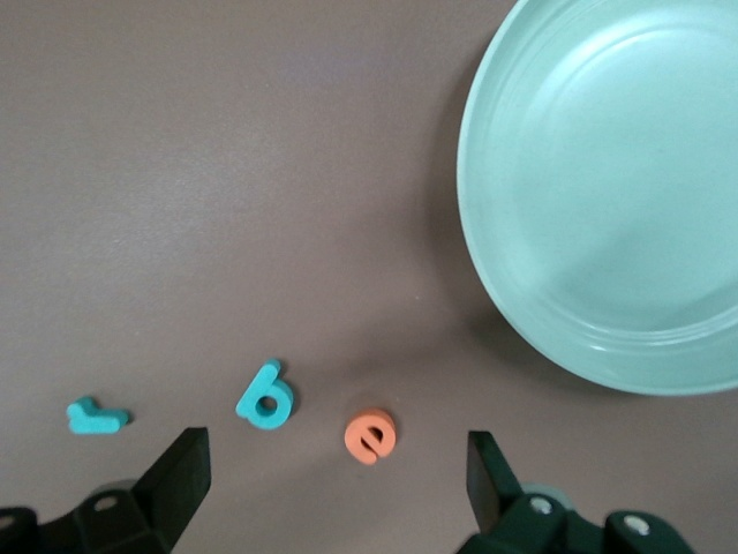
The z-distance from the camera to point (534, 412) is 22.6 cm.
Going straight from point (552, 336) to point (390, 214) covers 9.2 cm.
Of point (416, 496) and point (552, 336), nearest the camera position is point (552, 336).
